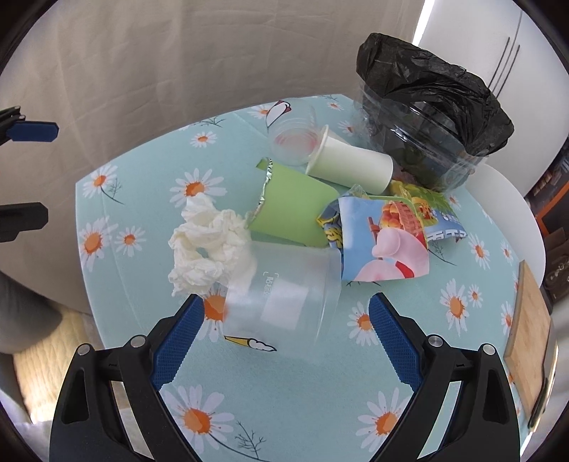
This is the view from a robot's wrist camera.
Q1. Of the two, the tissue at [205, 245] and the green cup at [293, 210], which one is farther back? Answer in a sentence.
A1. Between the tissue at [205, 245] and the green cup at [293, 210], the object deeper in the scene is the green cup.

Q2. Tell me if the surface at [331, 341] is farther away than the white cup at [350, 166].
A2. no

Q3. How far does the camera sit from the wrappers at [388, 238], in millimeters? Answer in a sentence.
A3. Along the camera's viewing axis, the wrappers at [388, 238] is 167 millimeters out.

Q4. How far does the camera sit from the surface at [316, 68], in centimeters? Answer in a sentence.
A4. The distance from the camera to the surface at [316, 68] is 58.0 centimeters.

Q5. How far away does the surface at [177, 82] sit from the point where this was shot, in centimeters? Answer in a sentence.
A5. The range from the camera to the surface at [177, 82] is 37.1 centimeters.

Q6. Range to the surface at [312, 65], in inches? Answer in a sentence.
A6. The camera sees the surface at [312, 65] at a depth of 22.1 inches.

